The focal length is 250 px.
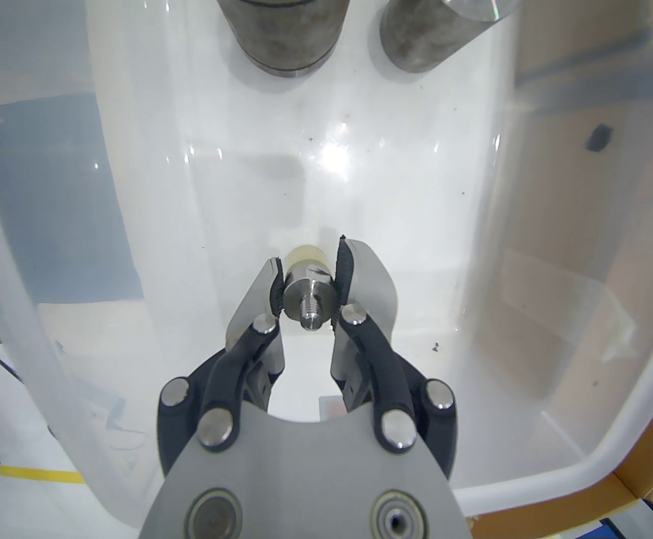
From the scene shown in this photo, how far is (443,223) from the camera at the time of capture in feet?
0.48

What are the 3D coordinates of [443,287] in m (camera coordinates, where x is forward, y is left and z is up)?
(0.162, -0.083, -0.018)

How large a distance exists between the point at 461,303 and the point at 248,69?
189 millimetres

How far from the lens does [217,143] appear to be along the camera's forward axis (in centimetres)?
12.7

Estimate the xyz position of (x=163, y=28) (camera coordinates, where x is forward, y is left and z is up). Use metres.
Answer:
(0.107, 0.075, 0.111)

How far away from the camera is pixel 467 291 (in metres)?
0.16

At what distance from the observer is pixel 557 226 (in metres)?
0.10

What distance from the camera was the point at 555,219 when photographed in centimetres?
10.4

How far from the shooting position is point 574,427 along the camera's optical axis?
97 mm

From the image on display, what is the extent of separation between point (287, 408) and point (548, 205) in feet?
0.70

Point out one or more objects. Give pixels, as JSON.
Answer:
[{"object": "clear plastic bin", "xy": [510, 214]}]

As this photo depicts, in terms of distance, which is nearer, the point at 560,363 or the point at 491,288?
the point at 560,363

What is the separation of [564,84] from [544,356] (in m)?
0.12

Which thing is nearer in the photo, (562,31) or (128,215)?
(562,31)

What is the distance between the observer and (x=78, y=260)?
14.4 cm

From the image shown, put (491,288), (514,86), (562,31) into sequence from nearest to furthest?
(562,31) < (514,86) < (491,288)

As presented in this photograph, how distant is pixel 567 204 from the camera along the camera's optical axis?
9.8 centimetres

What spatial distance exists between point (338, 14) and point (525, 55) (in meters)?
0.10
